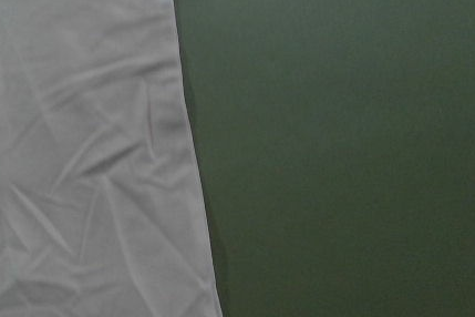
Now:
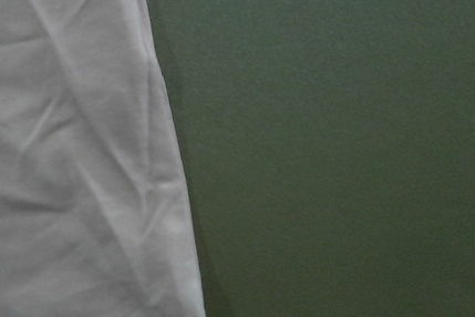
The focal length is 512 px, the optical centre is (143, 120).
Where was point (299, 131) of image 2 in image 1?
out of view
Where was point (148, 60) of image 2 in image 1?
out of view
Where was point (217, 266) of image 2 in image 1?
out of view
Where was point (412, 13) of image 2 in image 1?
out of view
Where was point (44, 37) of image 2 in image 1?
out of view
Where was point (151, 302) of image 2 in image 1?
out of view
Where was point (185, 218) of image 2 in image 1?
out of view
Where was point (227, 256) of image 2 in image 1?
out of view
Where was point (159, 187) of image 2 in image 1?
out of view
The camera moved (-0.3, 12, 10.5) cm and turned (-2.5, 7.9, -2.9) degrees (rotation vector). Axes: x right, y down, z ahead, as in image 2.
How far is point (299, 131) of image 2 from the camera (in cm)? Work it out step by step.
In image 1: out of view, so can't triangulate
Estimated depth: about 14.9 cm
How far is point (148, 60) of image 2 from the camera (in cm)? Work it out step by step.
In image 1: out of view, so can't triangulate
Estimated depth: about 15.4 cm
